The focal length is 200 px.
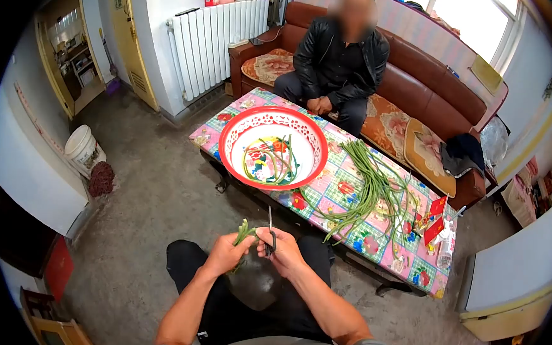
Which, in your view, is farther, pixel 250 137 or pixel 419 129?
pixel 419 129

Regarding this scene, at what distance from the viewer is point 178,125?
1.42 m

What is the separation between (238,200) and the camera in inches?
45.48

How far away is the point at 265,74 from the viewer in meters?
1.26

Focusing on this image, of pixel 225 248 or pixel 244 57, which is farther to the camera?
pixel 244 57

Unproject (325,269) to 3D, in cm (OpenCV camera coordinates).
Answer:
(15.7, 31.1, 55.2)

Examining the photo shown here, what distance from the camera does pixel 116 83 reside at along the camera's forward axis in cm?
147.7

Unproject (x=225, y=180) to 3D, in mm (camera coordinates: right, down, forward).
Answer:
(-290, 47, 1086)

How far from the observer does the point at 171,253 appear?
0.52 meters

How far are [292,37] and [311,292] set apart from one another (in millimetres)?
1608

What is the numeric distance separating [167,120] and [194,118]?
257mm

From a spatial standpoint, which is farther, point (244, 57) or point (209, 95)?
point (209, 95)

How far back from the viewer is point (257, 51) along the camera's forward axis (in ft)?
4.78

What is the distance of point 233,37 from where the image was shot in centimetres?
117.9

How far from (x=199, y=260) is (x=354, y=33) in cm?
121.6

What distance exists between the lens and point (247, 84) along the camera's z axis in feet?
4.51

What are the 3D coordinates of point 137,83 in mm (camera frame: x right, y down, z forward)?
(-1301, -832, 1335)

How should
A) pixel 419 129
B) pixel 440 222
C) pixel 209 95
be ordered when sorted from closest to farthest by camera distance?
pixel 440 222 → pixel 419 129 → pixel 209 95

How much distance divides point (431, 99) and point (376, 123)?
59.6cm

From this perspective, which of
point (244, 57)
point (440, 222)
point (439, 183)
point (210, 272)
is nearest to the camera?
point (210, 272)

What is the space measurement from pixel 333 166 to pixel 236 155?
371 mm

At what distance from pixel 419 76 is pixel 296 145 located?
1.17 m

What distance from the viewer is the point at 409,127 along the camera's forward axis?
3.684 feet
